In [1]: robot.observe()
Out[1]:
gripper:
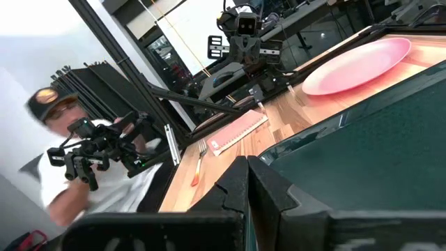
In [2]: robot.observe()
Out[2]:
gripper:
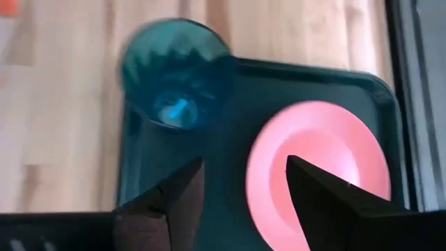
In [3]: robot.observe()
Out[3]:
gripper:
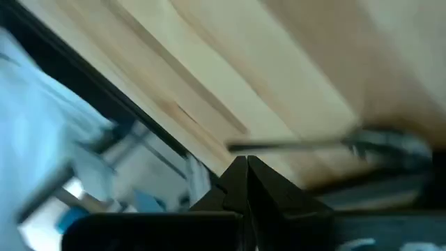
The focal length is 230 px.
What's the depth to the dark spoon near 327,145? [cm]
Approximately 21 centimetres
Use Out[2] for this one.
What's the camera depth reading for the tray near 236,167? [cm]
Approximately 33 centimetres
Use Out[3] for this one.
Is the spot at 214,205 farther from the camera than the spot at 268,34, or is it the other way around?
The spot at 268,34
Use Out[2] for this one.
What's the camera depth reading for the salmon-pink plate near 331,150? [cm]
Approximately 37 centimetres
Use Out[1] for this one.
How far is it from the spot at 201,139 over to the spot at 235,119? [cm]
Approximately 15 centimetres
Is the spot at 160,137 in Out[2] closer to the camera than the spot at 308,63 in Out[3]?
No
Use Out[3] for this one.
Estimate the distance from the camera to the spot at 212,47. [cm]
Approximately 19 centimetres
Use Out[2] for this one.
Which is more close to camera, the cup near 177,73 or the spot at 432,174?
The cup near 177,73
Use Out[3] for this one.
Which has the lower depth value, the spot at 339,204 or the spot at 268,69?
The spot at 268,69
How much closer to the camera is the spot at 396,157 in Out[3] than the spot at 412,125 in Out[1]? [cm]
14 centimetres
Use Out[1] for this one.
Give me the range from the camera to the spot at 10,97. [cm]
Approximately 169 centimetres
